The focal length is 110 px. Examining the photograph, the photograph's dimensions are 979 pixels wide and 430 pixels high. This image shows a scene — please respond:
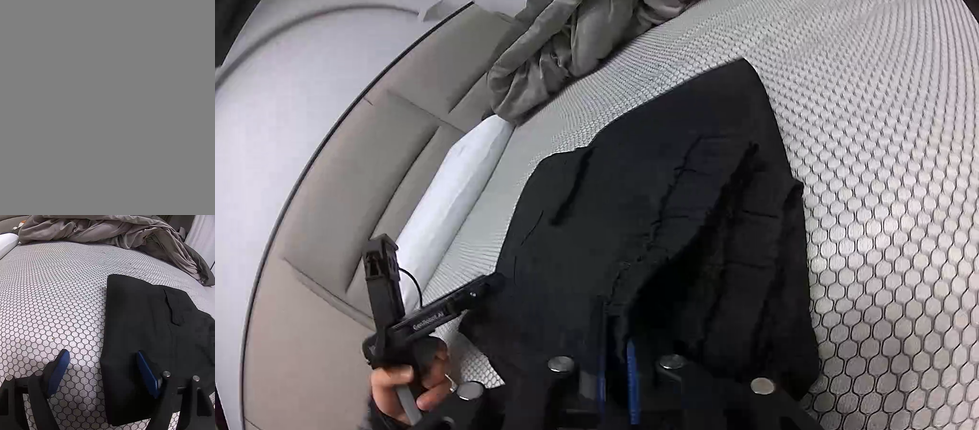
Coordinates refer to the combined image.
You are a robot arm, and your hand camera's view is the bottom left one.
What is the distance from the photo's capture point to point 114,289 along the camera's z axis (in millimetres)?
232

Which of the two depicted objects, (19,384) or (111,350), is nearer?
(19,384)

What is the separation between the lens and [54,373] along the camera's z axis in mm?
76

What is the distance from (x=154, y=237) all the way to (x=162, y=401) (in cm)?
83.4

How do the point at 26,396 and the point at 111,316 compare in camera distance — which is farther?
the point at 111,316

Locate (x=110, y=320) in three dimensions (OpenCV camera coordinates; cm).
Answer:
(0.4, -0.2, 18.3)

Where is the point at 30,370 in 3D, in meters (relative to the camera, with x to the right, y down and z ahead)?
(-0.106, 0.067, 0.115)

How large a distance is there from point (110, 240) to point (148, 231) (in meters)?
0.254

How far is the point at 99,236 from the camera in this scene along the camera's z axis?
0.471 m

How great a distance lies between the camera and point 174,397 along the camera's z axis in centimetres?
5.0

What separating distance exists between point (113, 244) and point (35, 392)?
73.3cm

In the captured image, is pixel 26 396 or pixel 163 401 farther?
pixel 26 396

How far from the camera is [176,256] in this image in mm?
587

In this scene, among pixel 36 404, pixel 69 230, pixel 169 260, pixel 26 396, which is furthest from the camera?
pixel 169 260

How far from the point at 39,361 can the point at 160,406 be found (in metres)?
0.151

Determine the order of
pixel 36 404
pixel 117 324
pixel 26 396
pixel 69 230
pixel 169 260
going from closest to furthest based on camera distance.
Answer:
pixel 36 404
pixel 26 396
pixel 117 324
pixel 69 230
pixel 169 260

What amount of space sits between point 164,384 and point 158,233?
0.803m

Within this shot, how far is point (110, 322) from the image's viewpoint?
18.1cm

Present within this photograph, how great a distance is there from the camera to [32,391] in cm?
5.1

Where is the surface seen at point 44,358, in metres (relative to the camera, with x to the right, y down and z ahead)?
(-0.088, 0.051, 0.133)

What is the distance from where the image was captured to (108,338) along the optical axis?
164 mm

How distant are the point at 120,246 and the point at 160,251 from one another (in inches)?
12.40

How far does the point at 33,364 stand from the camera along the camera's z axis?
0.122 m
